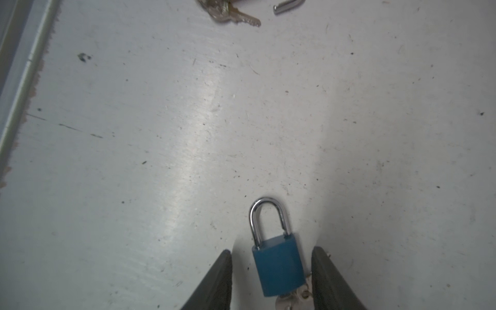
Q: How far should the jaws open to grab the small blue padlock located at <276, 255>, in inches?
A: It measures about 1.0 inches.
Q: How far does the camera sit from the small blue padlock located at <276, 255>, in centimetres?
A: Estimated at 9.5 centimetres.
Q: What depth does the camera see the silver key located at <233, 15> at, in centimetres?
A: I'd estimate 10.6 centimetres.
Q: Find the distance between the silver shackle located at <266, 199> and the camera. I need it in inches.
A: I'd estimate 4.1 inches.
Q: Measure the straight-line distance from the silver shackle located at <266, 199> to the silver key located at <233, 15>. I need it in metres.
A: Estimated: 0.108 metres.
